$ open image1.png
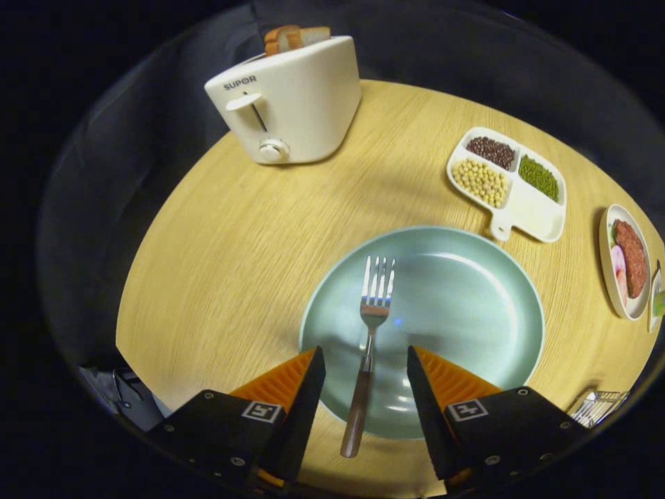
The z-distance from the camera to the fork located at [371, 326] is 0.175 m.
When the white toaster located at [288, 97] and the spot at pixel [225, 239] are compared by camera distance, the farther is the spot at pixel [225, 239].
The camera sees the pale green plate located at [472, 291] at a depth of 0.171 m.
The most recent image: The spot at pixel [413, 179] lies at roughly 0.235 m from the camera.
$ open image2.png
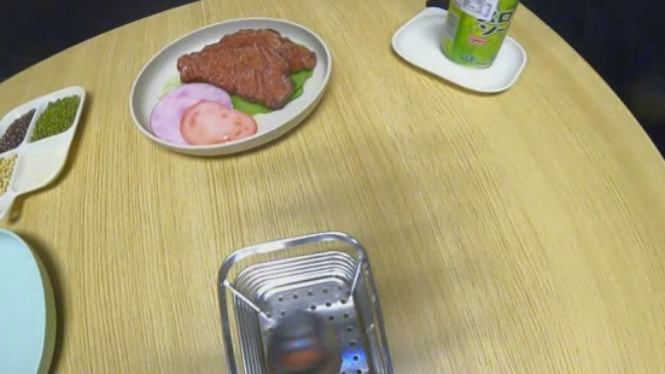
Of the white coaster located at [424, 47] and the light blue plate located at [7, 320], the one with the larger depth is the white coaster.
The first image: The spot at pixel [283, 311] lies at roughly 0.204 m from the camera.
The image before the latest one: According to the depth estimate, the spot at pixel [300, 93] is 0.160 m from the camera.
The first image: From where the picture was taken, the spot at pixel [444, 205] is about 0.215 m away.
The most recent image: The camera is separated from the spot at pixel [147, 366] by 0.246 m.
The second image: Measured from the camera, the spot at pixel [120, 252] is 0.298 m away.
